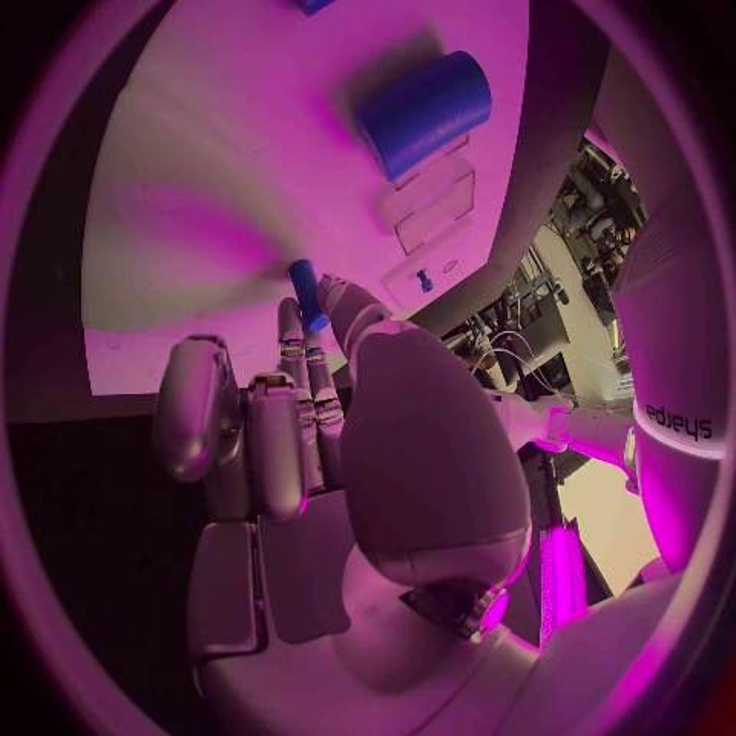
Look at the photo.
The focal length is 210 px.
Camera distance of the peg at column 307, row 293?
4.8 in

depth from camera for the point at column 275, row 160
2.9 in

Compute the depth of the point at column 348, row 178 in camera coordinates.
4.0 in

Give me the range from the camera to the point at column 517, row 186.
6.2 in

